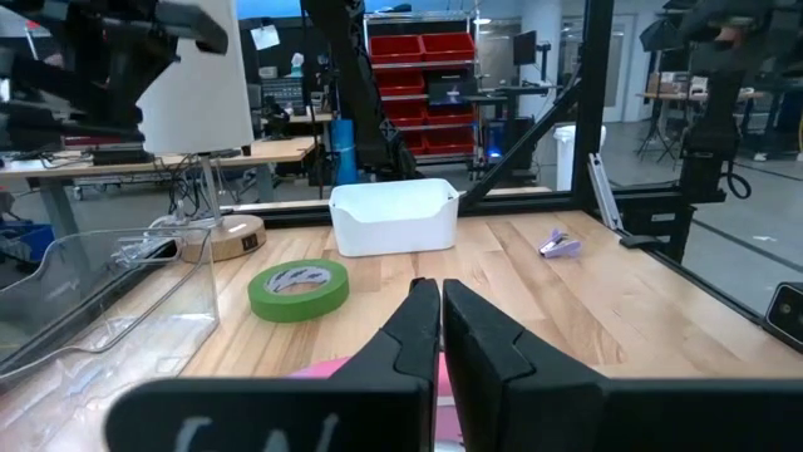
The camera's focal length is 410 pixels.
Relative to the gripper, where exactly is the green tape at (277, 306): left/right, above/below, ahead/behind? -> 15.2 cm left, 17.8 cm down and 29.7 cm forward in the hand's frame.
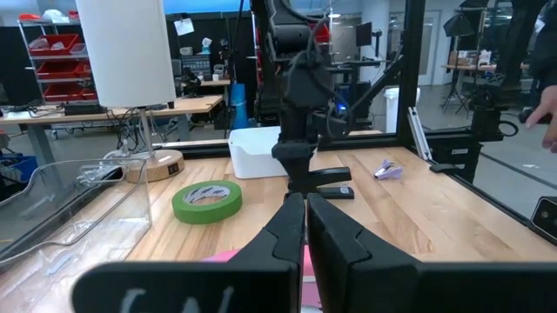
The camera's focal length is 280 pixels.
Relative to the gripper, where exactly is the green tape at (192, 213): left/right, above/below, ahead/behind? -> 15.2 cm left, 17.9 cm down and 29.6 cm forward in the hand's frame.
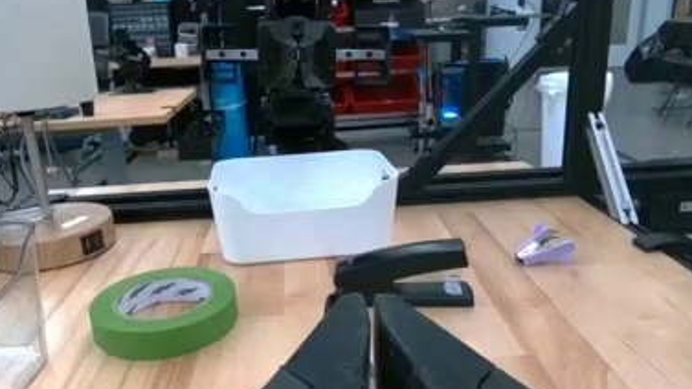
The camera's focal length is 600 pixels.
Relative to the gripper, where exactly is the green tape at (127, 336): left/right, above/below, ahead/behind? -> 15.6 cm left, 18.0 cm down and 29.7 cm forward in the hand's frame.
